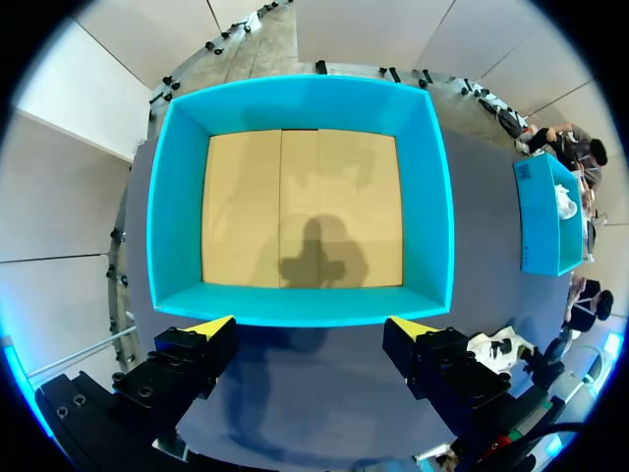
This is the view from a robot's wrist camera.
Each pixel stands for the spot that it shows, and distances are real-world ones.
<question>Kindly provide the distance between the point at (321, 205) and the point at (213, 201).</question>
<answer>190 millimeters</answer>
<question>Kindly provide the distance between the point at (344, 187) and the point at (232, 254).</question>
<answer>220 millimeters</answer>
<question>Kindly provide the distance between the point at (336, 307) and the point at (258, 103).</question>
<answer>310 millimeters</answer>
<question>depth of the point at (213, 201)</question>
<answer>335 millimeters</answer>
